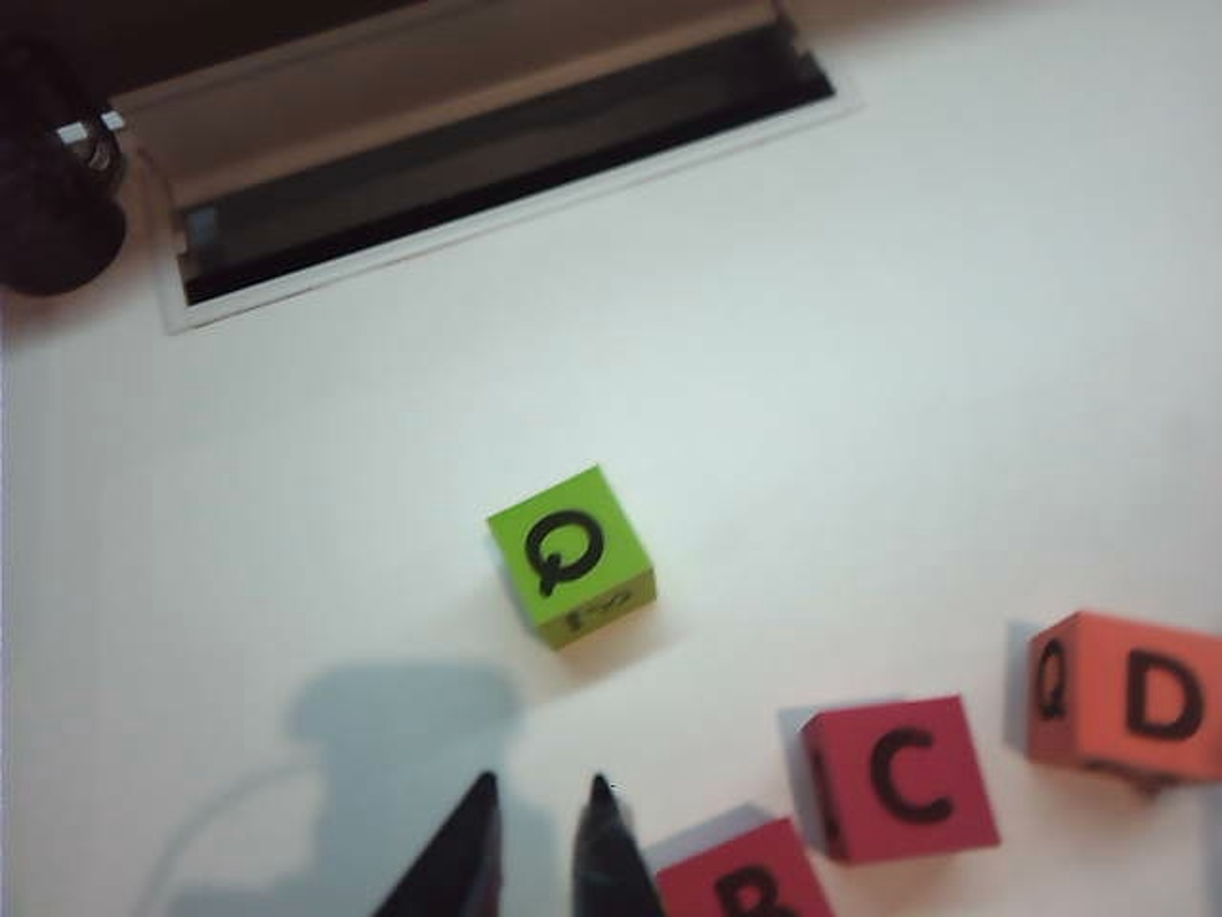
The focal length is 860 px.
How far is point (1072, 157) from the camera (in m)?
0.46
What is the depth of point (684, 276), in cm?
44.9
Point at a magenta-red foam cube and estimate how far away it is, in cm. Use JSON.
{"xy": [892, 765], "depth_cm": 30.0}
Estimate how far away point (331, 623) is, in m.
0.39
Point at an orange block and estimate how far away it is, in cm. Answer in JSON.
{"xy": [1127, 692], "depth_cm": 30.3}
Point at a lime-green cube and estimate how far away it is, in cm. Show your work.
Location: (569, 545)
Endpoints: (513, 587), (631, 528)
Apparent size = √((631 − 513)² + (587 − 528)²) = 132 px
Physical size ≈ 5.1 cm
Distance = focal length × physical size / apparent size = 860 × 5.1 / 132 = 33.2 cm
